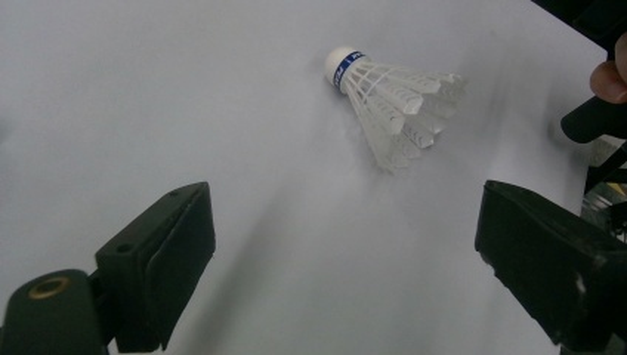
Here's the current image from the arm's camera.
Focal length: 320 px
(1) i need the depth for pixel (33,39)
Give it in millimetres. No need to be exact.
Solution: 171 mm
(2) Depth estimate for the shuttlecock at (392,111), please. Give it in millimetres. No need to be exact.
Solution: 157 mm
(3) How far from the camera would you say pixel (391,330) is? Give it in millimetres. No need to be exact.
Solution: 157 mm
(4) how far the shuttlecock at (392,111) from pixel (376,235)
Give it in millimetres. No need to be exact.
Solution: 67 mm
